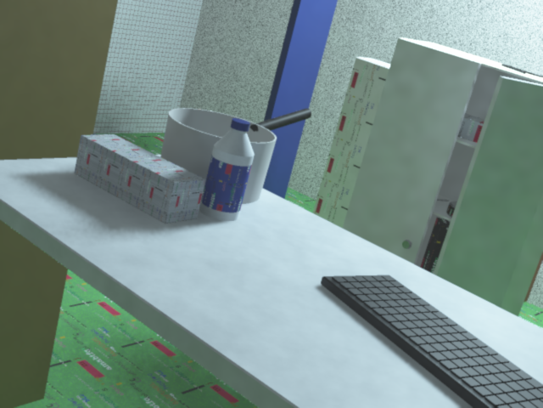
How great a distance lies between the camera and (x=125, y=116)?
4782mm

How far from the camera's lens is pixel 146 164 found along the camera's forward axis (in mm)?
1251

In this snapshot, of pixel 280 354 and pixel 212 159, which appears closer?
pixel 280 354

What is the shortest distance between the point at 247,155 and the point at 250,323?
379mm

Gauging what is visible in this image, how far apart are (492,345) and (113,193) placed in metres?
0.63

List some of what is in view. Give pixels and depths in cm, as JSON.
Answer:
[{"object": "box", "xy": [140, 178], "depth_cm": 124.2}]

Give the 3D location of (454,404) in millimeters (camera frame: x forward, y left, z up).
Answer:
(905, -209, -228)

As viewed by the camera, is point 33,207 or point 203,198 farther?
point 203,198

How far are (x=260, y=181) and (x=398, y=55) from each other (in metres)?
1.02

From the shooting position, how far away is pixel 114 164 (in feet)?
4.18

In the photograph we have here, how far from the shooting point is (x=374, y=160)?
2365 mm

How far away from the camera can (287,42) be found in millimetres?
3358

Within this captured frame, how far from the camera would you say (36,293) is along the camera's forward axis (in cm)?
193.6

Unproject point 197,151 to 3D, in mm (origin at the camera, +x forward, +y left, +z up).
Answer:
(1355, 127, 89)

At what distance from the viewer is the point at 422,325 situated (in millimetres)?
1050

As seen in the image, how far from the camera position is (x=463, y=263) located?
2034 millimetres

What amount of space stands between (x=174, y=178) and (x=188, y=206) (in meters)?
0.06

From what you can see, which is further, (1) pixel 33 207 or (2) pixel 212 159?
(2) pixel 212 159
